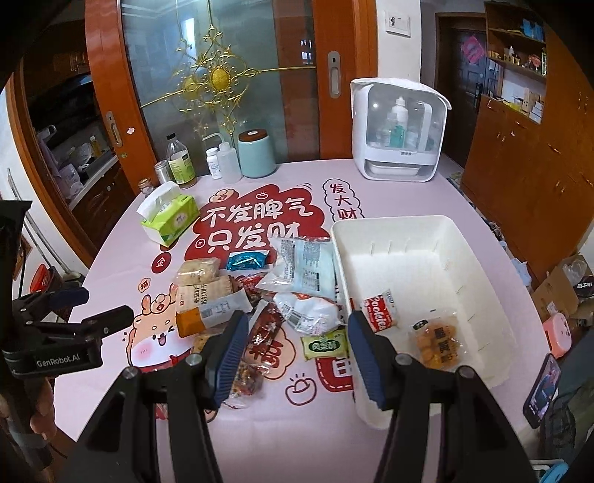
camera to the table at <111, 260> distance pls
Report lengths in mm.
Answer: Somewhere near 481mm.
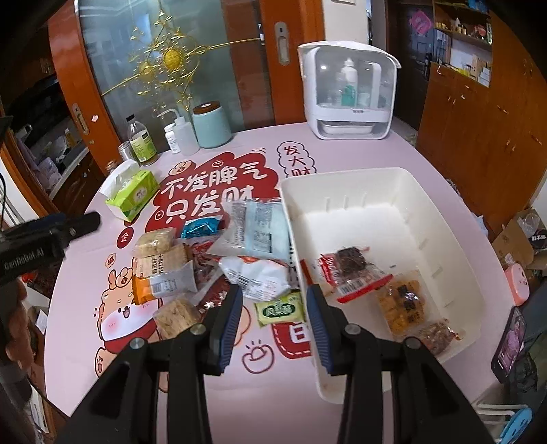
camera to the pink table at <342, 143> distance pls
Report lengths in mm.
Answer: Somewhere near 543mm.
